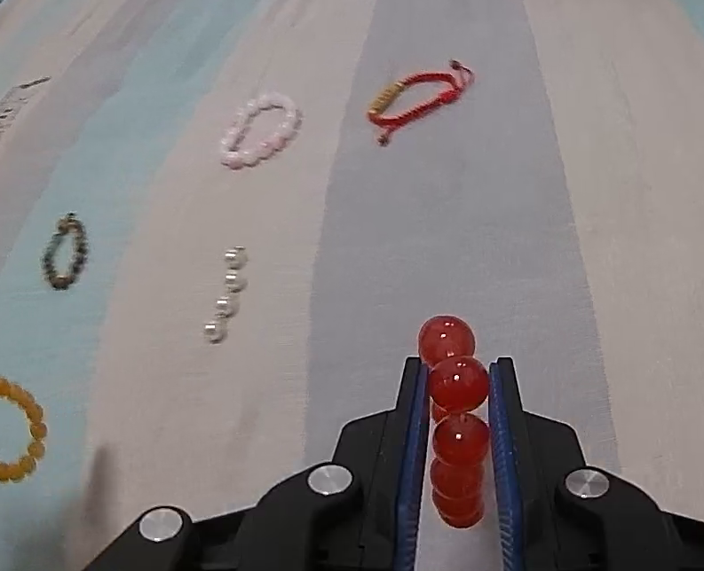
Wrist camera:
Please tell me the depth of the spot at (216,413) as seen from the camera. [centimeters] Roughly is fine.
It's about 29 cm away.
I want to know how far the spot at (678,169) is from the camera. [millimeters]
It's 287 mm away.
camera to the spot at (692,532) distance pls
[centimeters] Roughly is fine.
7 cm or so.
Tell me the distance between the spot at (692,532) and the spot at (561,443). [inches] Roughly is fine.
Straight line: 1 in.
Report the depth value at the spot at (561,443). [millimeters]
Maybe 89 mm.
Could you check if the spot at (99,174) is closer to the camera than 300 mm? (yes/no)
No
